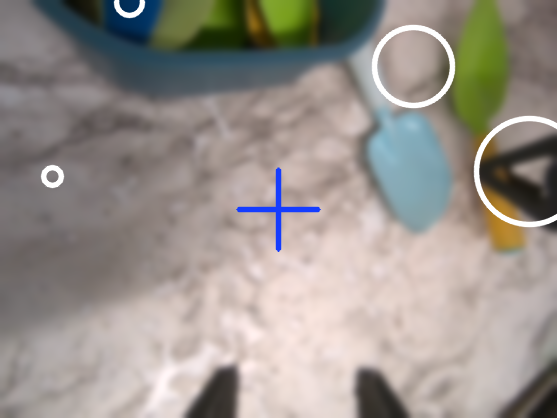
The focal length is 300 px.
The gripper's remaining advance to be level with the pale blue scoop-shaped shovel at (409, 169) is 6.6 in.
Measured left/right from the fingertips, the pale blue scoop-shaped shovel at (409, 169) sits 3.6 in to the right.
